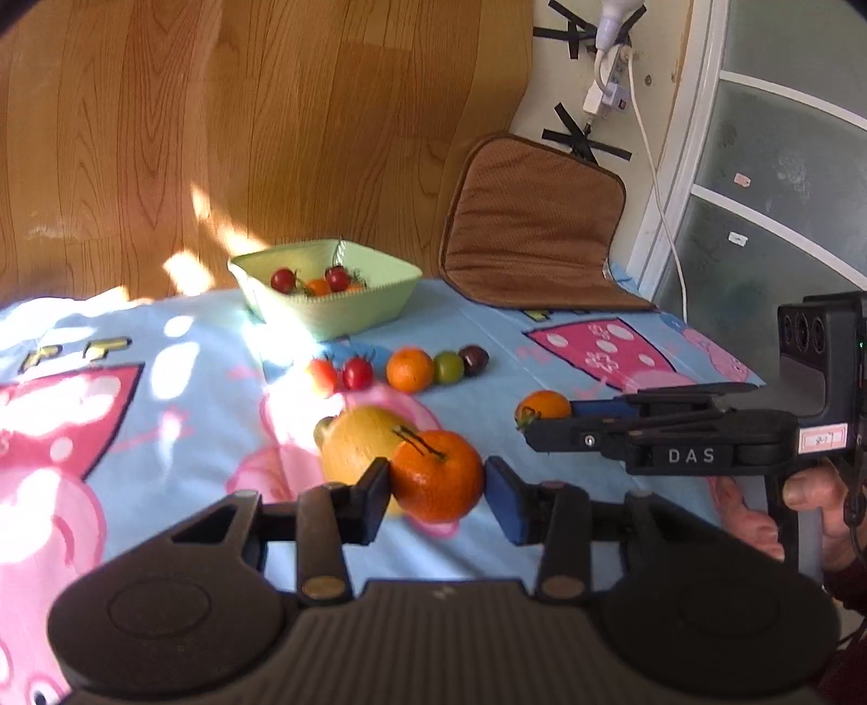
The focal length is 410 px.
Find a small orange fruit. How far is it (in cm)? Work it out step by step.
Position in the image: (411, 365)
Edge pixels: (386, 370), (434, 370)
Apparent size = 434 − 386 = 48 px
Real size ≈ 3.9 cm
Distance = focal length × real size / apparent size = 410 × 3.9 / 48 = 33.3 cm
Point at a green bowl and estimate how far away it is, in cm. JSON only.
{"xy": [329, 316], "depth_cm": 35.1}
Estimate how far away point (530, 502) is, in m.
0.107
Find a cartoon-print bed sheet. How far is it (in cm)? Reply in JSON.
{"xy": [136, 415], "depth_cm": 23.7}
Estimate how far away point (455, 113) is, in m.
0.461
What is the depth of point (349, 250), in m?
0.493
